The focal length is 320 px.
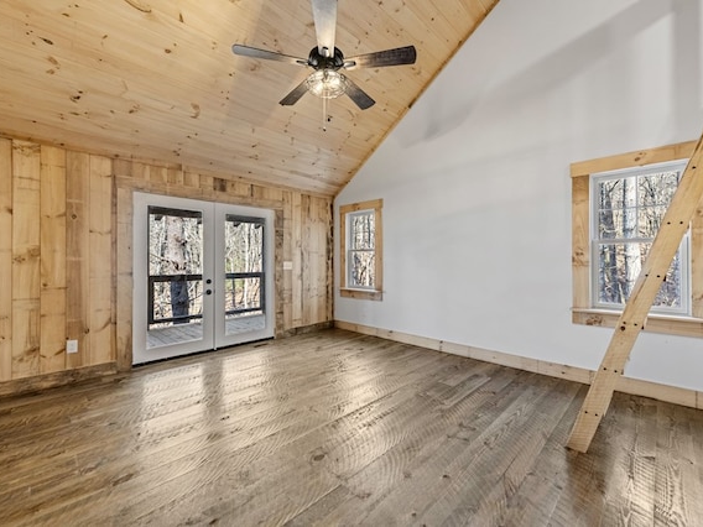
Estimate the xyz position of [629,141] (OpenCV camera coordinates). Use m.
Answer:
(2.65, -1.16, 3.12)

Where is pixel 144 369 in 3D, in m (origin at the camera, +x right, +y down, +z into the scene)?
(-2.45, 1.25, 3.80)

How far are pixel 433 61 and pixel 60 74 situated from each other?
3.87 metres

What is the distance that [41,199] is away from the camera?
324cm

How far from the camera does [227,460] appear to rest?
80.9 inches

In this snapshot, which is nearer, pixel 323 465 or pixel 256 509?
pixel 256 509

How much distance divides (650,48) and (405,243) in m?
3.19

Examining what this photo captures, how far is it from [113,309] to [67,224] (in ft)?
3.36

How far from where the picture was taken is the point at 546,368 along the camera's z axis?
360 cm

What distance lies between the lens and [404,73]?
13.3 ft

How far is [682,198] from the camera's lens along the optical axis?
1.91 meters

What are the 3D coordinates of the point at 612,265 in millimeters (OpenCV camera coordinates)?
(2647, 18, 3324)

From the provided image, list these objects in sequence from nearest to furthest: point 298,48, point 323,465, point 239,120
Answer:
point 323,465 < point 298,48 < point 239,120

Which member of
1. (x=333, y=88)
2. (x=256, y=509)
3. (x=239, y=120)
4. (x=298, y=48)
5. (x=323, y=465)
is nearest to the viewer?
(x=256, y=509)

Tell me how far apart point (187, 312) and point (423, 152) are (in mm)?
3921

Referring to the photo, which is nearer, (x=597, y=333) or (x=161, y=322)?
(x=597, y=333)

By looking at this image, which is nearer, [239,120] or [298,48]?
[298,48]

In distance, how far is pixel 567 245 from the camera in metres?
3.44

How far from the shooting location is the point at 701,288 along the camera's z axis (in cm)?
279

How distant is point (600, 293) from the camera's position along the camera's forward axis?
3.37m

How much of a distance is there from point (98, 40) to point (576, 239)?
4.64 m

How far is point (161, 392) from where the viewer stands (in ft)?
10.3

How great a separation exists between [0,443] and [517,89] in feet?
18.5
